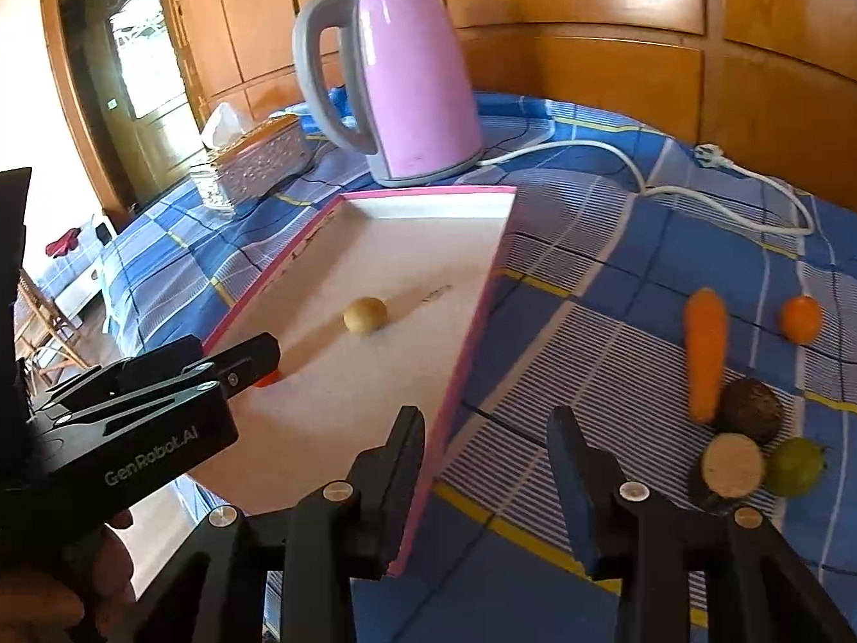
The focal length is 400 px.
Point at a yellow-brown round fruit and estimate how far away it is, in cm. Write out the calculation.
Location: (366, 316)
Endpoints: (344, 322), (385, 308)
Size in the image = sqrt((385 - 344)**2 + (322 - 308)**2) = 43 px
Real size ~ 3.0 cm
Distance from the camera = focal length * real size / size in the image = 400 * 3.0 / 43 = 27.9 cm
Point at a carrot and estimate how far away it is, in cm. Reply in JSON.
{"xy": [705, 318], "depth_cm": 21.4}
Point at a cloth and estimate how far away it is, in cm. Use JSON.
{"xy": [491, 608], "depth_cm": 13.3}
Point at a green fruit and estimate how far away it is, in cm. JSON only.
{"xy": [798, 461], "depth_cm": 13.5}
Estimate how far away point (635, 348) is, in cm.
23.1
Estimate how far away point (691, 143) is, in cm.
42.1
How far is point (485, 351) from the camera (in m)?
0.239
